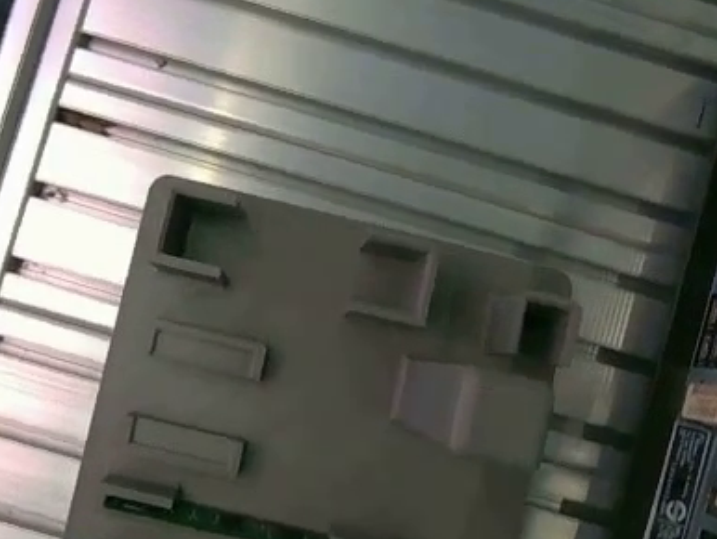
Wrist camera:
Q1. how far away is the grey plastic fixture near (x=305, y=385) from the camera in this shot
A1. ~0.358 meters.

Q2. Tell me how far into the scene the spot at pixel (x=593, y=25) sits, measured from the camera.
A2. ~0.401 meters.

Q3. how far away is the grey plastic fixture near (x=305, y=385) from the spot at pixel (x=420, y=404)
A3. ~0.075 meters.

